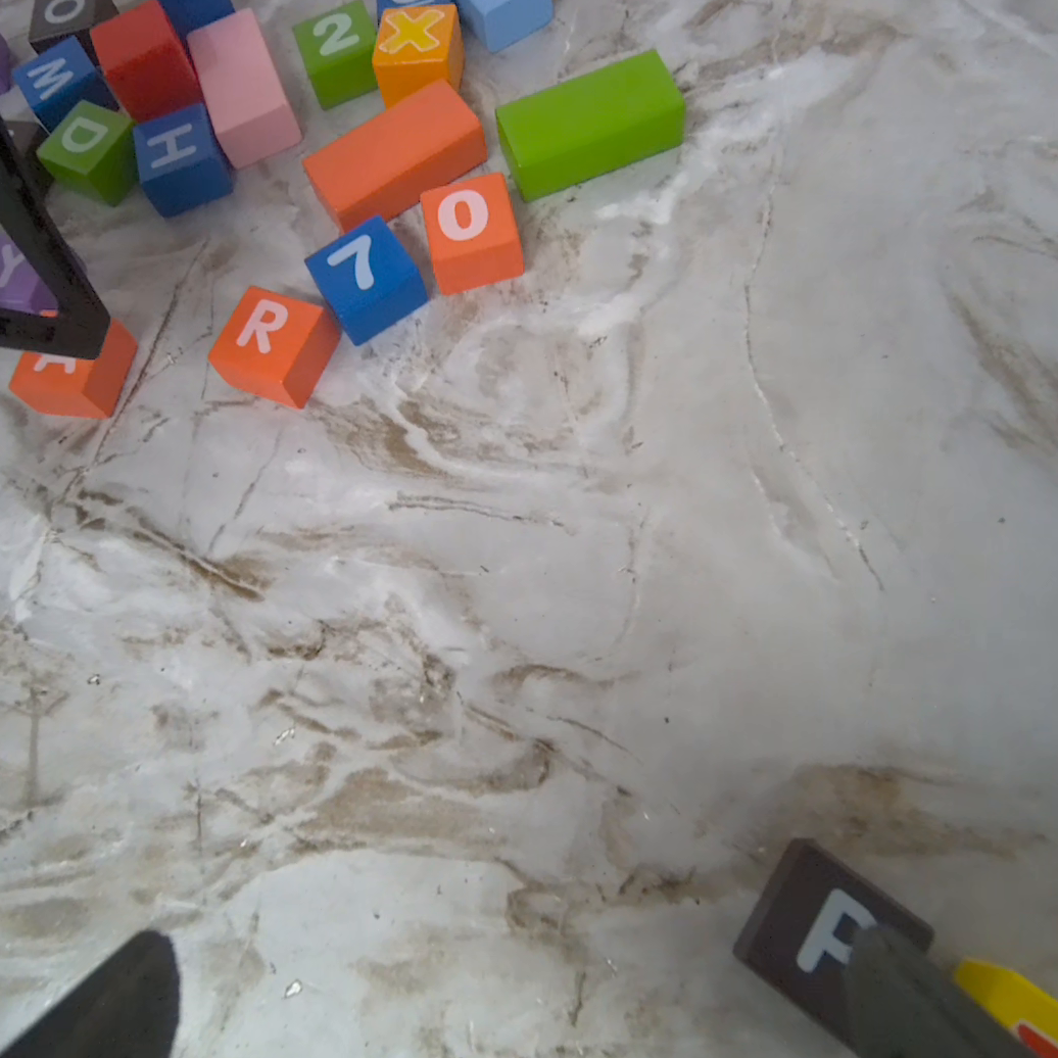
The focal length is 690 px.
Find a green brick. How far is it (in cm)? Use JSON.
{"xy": [600, 122], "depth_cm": 23.2}
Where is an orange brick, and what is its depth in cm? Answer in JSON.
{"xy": [274, 346], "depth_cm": 21.8}
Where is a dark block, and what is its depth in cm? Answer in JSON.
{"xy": [818, 900], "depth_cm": 15.0}
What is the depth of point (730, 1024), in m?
0.16
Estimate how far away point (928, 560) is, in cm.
18.5
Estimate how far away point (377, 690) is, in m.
0.19
